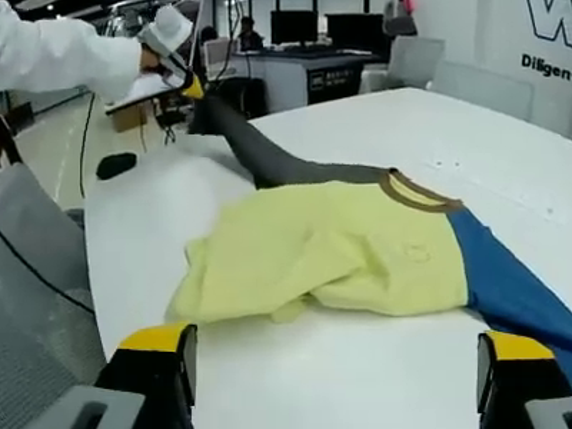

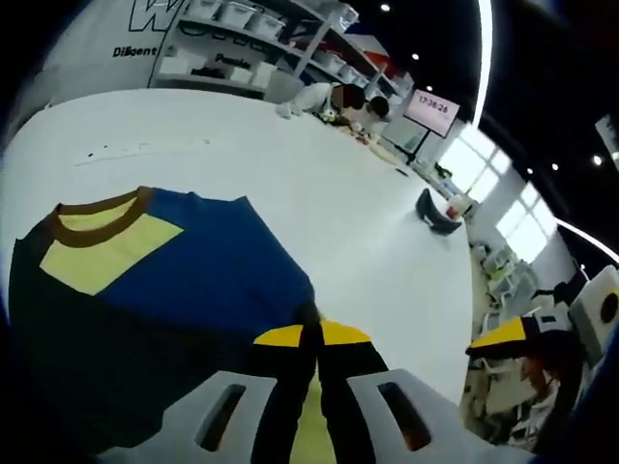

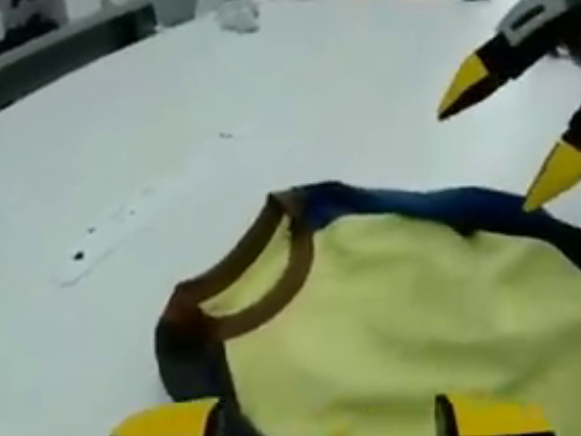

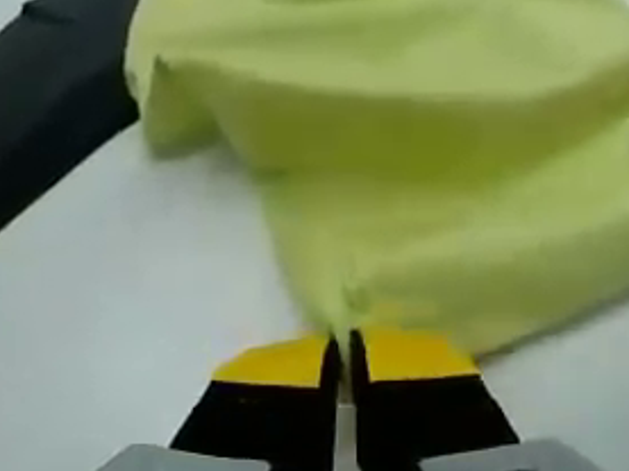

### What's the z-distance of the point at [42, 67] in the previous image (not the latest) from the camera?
213.7 cm.

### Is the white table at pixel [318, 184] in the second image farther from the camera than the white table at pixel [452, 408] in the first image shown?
Yes.

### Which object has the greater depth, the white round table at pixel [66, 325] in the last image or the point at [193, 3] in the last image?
The point at [193, 3] in the last image.

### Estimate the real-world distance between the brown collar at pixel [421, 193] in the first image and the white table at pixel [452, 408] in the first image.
31.8 cm.

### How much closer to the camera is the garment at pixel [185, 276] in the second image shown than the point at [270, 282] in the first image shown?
13.9 cm.

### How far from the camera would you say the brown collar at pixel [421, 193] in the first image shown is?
41.9 cm.

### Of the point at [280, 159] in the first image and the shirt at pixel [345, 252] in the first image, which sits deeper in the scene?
The point at [280, 159] in the first image.

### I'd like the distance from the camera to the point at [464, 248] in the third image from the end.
64.2 cm.

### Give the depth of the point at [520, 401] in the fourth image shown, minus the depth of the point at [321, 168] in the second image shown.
-31.6 cm.

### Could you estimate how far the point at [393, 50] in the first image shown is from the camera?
211.4 cm.

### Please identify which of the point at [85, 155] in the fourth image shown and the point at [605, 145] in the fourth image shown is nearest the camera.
The point at [605, 145] in the fourth image shown.

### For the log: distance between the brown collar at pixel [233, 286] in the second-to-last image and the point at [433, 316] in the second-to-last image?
13.8 cm.

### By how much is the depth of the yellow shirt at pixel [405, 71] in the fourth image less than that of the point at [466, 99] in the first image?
80.2 cm.

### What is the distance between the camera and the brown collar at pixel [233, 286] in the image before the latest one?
30.8 cm.

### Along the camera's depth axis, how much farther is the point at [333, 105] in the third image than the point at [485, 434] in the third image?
47.2 cm.

